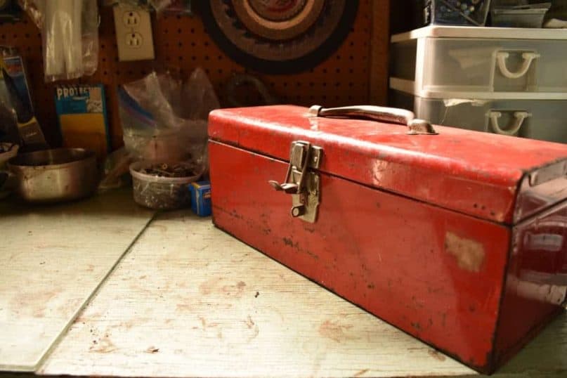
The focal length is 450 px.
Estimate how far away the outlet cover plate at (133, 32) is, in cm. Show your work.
Edges: (129, 5), (135, 61)
True size ≈ 12.8 cm
Apparent size = √((135 - 129)² + (61 - 5)²) = 56 px
Depth = focal length × true size / apparent size = 450 × 12.8 / 56 = 102.9 cm
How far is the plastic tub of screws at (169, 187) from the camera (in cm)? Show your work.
Edges: (129, 166), (199, 177)
True size ≈ 14.1 cm
Apparent size = √((199 - 129)² + (177 - 166)²) = 71 px
Depth = focal length × true size / apparent size = 450 × 14.1 / 71 = 89.4 cm
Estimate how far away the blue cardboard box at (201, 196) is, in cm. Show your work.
Edges: (199, 181), (203, 217)
True size ≈ 6.9 cm
Apparent size = √((203 - 199)² + (217 - 181)²) = 36 px
Depth = focal length × true size / apparent size = 450 × 6.9 / 36 = 86.2 cm
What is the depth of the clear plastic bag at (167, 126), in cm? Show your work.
Edges: (198, 68), (198, 170)
True size ≈ 23.1 cm
Apparent size = 170 - 68 = 102 px
Depth = focal length × true size / apparent size = 450 × 23.1 / 102 = 101.9 cm
